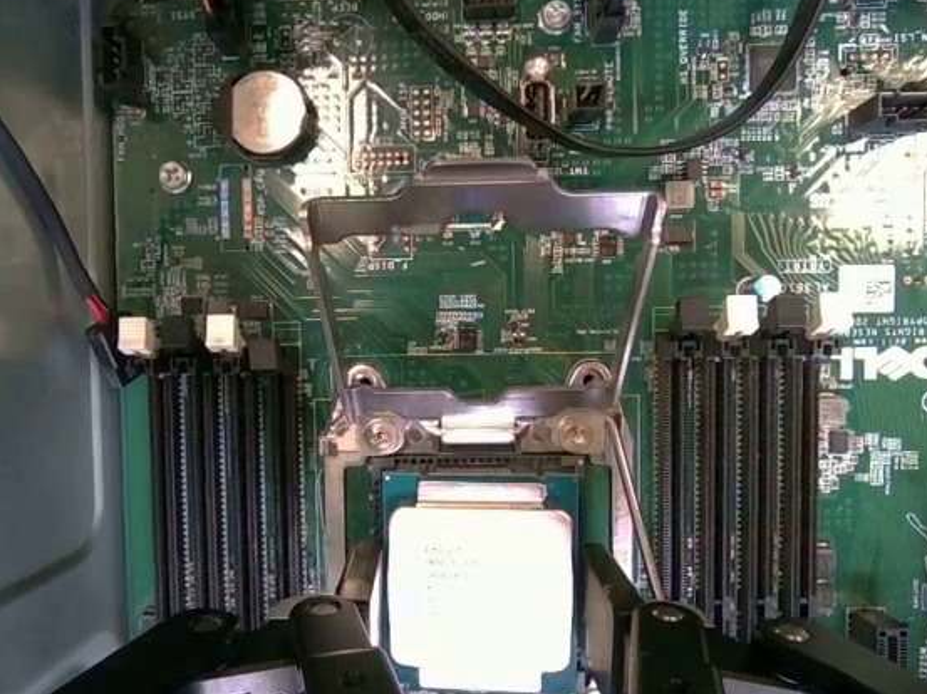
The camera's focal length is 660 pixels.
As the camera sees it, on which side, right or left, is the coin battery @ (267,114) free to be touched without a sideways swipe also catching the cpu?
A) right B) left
B
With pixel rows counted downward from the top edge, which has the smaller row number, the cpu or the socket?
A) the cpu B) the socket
B
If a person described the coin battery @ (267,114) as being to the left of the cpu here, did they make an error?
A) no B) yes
A
